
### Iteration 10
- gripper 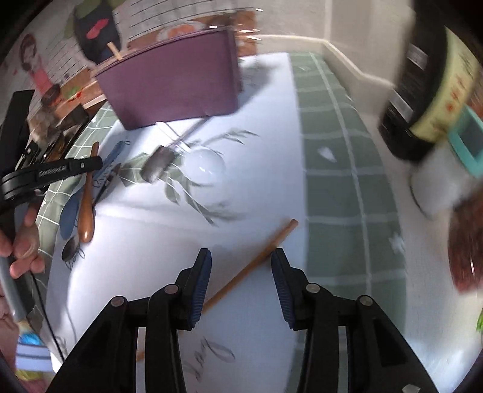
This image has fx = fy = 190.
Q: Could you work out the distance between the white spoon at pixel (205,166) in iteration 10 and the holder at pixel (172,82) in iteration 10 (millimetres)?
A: approximately 109 mm
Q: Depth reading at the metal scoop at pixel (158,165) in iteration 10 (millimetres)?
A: approximately 183 mm

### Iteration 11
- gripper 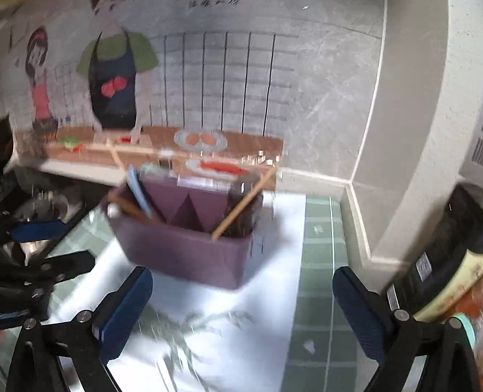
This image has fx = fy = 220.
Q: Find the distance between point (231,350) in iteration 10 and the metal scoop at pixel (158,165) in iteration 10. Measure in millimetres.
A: approximately 185 mm
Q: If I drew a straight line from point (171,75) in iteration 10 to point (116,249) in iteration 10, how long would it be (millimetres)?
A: approximately 187 mm
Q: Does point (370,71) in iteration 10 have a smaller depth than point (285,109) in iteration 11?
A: yes
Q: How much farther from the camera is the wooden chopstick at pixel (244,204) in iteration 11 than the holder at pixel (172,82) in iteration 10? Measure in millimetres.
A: 92 mm
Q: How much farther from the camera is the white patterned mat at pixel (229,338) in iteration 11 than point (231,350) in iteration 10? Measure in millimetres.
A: 120 mm
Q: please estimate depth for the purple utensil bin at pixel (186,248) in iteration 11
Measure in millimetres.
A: approximately 236 mm
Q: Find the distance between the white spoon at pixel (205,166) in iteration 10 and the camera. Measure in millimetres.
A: approximately 174 mm
